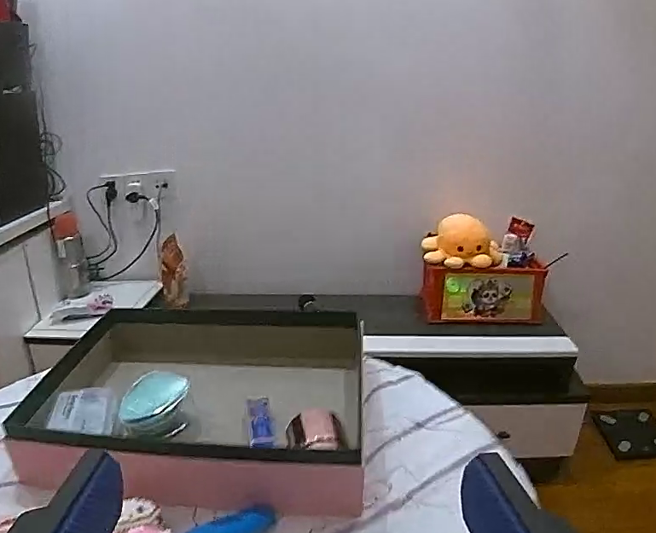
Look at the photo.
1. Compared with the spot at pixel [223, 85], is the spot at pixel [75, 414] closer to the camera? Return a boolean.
True
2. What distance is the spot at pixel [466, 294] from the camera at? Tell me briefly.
136 centimeters from the camera.
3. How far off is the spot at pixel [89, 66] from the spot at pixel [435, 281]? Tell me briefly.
Close to 119 centimeters.
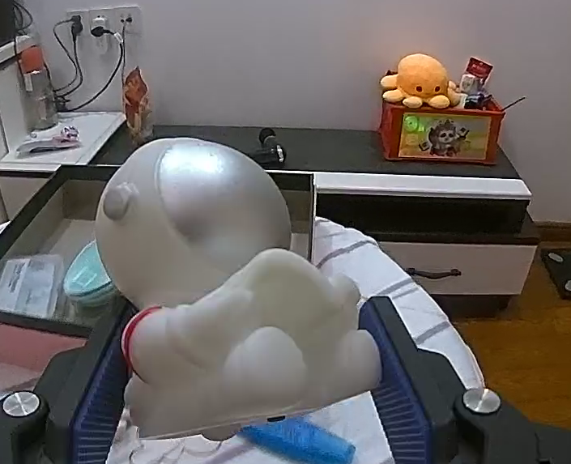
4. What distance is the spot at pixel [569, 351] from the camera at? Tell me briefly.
125 centimeters from the camera.
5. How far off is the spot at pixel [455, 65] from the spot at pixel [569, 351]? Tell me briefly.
Close to 91 centimeters.
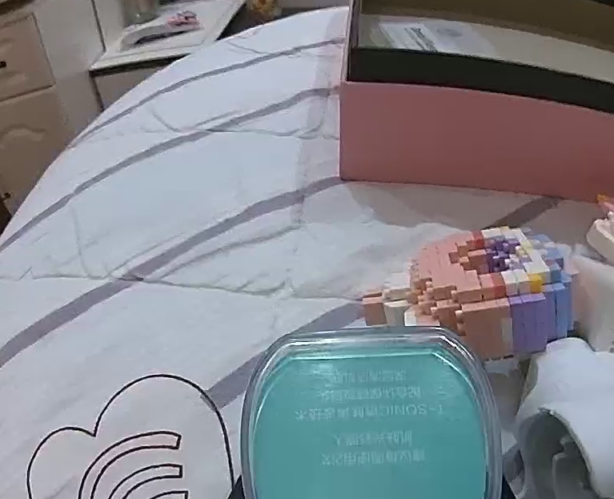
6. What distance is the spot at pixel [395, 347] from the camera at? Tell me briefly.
10 centimeters from the camera.
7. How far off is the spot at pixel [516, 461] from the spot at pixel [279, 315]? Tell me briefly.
Close to 8 centimeters.
